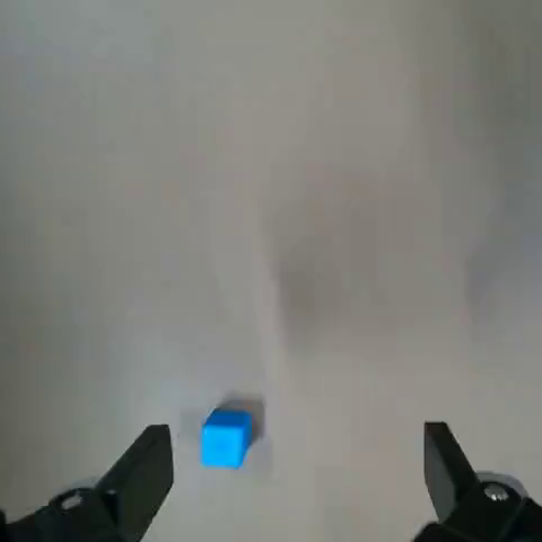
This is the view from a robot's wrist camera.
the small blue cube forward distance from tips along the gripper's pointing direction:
1.9 inches
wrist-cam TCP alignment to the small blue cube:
left 1.5 inches and down 1.0 inches
